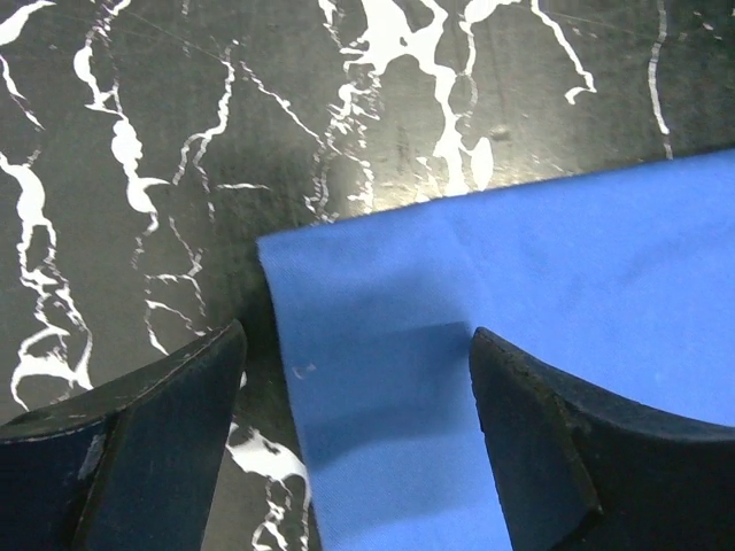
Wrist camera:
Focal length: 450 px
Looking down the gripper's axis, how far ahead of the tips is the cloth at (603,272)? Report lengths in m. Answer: 0.022 m
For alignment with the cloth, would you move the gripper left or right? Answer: Right
